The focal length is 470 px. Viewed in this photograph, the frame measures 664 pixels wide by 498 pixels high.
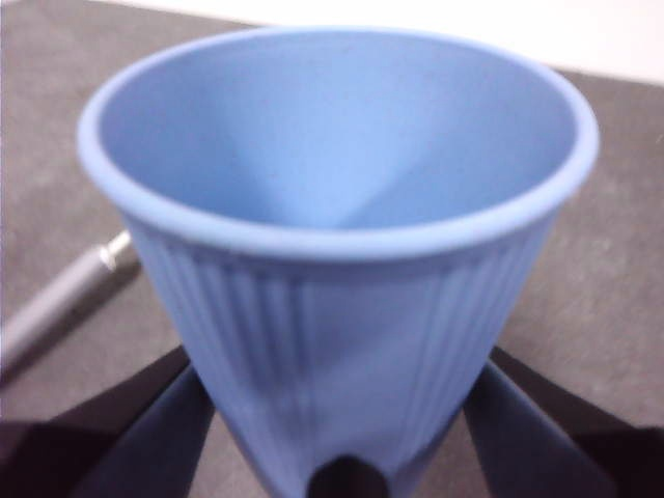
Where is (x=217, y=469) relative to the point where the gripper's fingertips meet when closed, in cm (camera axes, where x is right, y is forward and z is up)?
(-5.8, 8.8, -7.9)

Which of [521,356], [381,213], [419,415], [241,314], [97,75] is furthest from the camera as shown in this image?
[97,75]

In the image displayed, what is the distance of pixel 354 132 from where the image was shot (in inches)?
4.56

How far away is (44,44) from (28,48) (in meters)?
0.020

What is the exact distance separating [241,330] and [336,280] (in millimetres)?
18

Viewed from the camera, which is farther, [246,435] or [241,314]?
[246,435]

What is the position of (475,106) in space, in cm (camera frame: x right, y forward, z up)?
(2.8, 9.8, 3.0)

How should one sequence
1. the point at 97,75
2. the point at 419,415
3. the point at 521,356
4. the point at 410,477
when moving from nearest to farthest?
the point at 419,415
the point at 410,477
the point at 521,356
the point at 97,75

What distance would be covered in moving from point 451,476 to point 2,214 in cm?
35.9

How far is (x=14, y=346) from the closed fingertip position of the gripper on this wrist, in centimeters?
22.2

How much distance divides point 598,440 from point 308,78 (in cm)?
9.2

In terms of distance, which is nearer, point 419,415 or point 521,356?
point 419,415

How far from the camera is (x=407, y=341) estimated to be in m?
0.064

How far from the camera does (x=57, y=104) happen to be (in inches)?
19.23

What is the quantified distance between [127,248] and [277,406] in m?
0.283

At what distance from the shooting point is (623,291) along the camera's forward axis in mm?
314

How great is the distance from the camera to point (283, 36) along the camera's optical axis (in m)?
0.103

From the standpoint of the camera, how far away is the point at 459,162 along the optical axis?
10.5 centimetres

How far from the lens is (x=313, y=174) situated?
0.121 metres

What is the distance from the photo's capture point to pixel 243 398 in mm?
79

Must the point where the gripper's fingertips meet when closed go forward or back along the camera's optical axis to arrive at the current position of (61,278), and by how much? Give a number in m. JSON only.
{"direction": "forward", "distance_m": 0.140}

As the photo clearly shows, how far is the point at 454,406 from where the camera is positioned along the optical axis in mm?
90

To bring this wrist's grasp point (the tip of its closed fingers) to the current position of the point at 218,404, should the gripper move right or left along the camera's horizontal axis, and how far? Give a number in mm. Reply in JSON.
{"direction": "left", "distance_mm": 24}

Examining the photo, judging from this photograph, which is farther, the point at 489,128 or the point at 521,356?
the point at 521,356

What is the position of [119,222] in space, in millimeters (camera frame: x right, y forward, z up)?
(-165, 351, 19)

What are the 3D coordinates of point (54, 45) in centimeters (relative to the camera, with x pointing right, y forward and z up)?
(-37.2, 61.0, 26.4)
